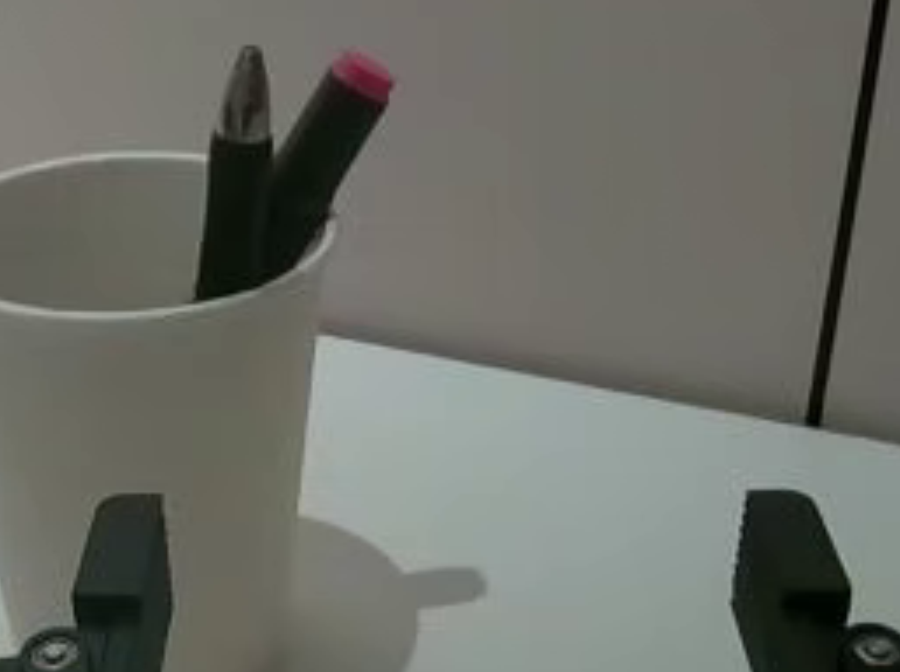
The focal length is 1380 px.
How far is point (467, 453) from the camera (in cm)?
42.4
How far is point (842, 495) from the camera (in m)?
0.404
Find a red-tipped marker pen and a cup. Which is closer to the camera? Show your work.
Red-tipped marker pen: at (348, 99), depth ≈ 28.4 cm
Cup: at (99, 383), depth ≈ 25.6 cm
Comparison: 25.6 < 28.4
Closer to the camera: cup
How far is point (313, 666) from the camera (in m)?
0.332
